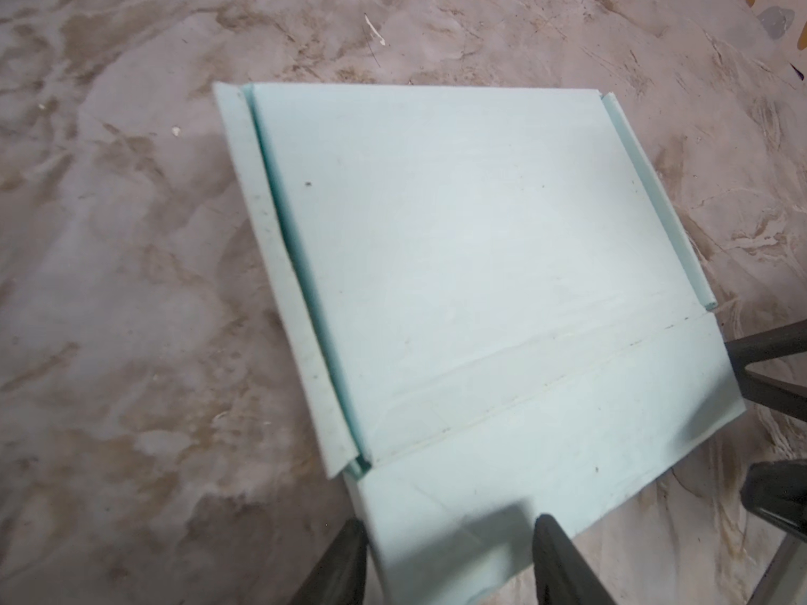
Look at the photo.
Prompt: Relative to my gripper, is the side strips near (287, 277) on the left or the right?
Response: Left!

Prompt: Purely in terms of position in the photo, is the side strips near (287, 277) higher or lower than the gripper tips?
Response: The side strips near (287, 277) is higher in the photo.

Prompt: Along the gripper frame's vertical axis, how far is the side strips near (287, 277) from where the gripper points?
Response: You'd move 59 mm up.

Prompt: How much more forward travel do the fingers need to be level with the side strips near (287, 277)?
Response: About 26 mm, forward only.

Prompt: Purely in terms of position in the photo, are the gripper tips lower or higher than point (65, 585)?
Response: The gripper tips are higher in the photo.

